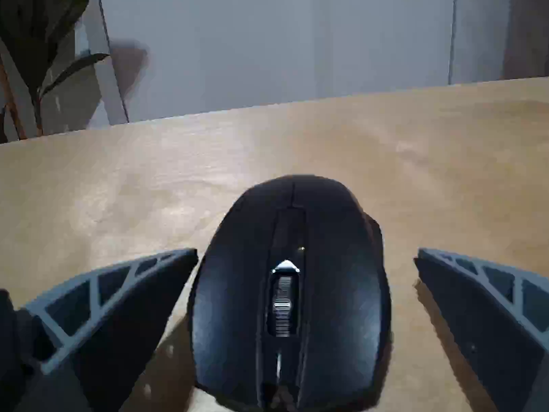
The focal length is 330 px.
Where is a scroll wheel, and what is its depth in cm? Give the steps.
Location: (284, 287)
Edge pixels: (282, 336), (284, 274)
Size in pixels = √((284 − 282)² + (336 − 274)²) = 62 px
Actual size ≈ 1.6 cm
Depth = focal length × actual size / size in pixels = 330 × 1.6 / 62 = 8.5 cm
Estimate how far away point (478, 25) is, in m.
1.492
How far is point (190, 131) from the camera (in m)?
0.304
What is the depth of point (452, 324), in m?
0.092
